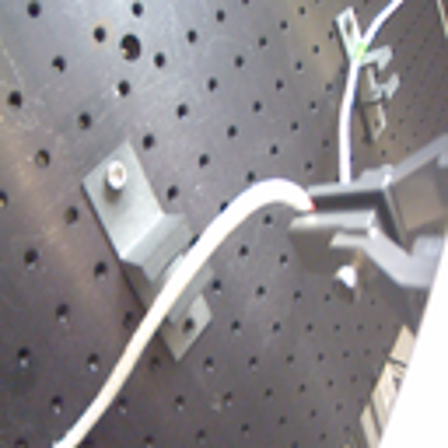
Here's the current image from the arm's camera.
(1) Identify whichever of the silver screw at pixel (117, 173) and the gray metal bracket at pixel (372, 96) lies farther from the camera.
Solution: the gray metal bracket
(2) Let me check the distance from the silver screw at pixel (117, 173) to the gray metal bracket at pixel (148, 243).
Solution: 3.0 cm
